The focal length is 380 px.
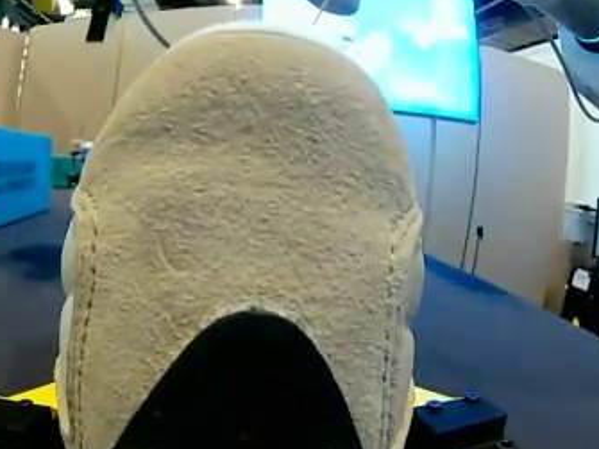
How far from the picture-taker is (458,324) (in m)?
0.285

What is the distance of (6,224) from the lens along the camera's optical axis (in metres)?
0.420

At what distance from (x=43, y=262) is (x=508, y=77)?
2778 millimetres

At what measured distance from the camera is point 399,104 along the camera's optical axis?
158.3 centimetres

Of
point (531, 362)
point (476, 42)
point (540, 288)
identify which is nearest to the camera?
point (531, 362)

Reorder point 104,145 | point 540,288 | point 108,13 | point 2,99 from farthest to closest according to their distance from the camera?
point 540,288 → point 2,99 → point 108,13 → point 104,145

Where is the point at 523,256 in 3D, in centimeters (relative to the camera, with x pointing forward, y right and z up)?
(240.1, 164.2, -21.5)

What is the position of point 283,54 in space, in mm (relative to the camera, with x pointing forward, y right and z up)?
(54, -2, 26)

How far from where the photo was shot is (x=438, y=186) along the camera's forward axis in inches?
90.15

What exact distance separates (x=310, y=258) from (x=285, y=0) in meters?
1.923

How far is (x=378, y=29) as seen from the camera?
1568 millimetres

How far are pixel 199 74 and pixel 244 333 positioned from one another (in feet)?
0.126

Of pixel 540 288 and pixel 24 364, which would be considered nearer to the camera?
pixel 24 364

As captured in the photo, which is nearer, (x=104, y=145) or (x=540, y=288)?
(x=104, y=145)

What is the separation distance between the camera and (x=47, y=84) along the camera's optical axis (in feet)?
6.815

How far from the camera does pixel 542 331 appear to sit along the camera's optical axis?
0.277 m

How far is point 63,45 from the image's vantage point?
2.043 meters

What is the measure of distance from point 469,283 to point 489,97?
229.4 centimetres

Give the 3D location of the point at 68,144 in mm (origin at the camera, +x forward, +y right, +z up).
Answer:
(2152, -1520, 559)

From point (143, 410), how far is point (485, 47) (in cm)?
279.7

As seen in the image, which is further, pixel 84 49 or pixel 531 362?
pixel 84 49

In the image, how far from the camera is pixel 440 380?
193 mm

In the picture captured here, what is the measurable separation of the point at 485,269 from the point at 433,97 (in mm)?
1386
